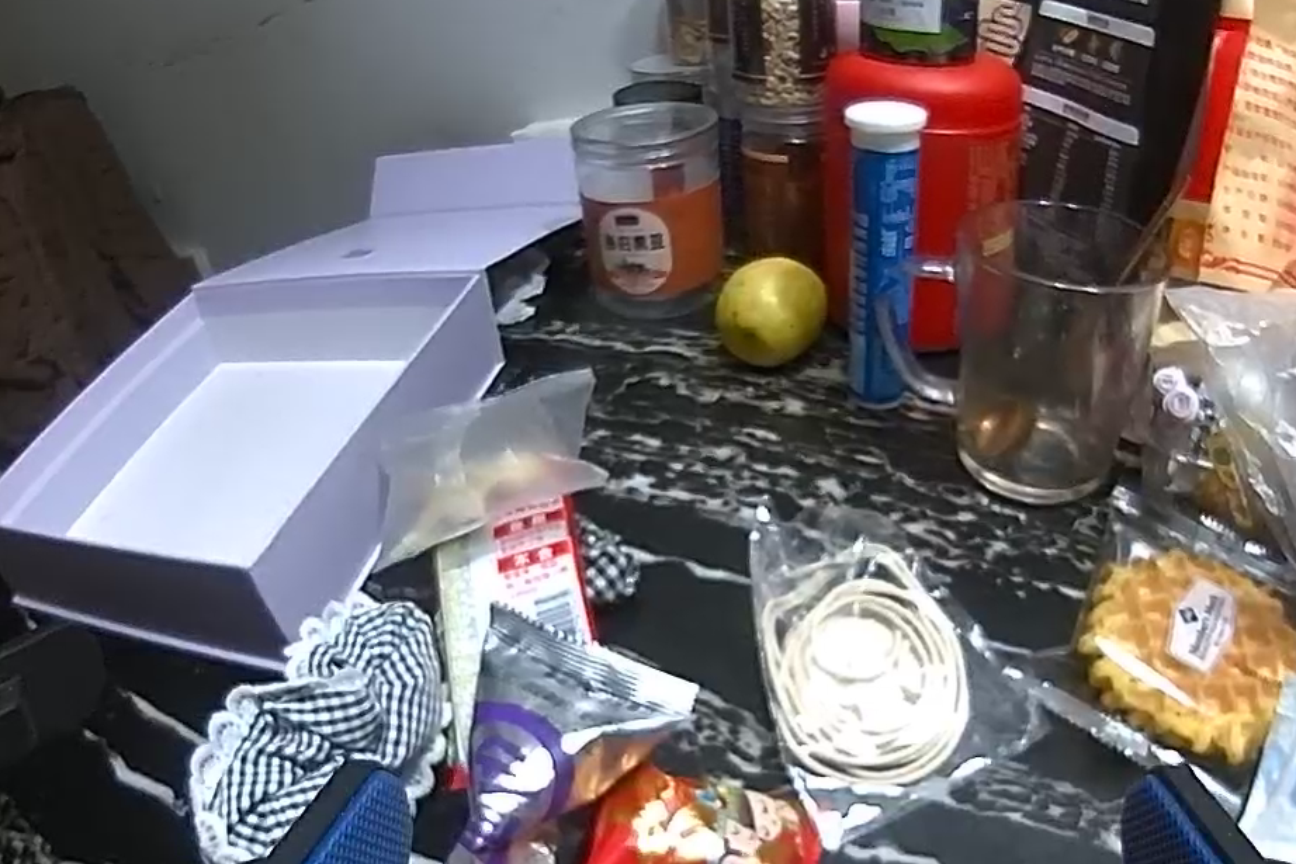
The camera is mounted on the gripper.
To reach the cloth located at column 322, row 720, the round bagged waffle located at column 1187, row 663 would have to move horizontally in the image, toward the left.
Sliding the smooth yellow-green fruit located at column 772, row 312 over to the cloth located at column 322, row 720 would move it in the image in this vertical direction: down.
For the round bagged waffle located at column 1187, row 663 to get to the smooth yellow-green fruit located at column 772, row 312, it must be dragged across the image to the left.
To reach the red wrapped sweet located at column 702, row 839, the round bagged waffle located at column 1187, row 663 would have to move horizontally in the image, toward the left.
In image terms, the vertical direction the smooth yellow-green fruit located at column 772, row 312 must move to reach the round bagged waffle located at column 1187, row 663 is down.
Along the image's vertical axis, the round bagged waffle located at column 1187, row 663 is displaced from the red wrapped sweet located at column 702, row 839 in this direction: up.
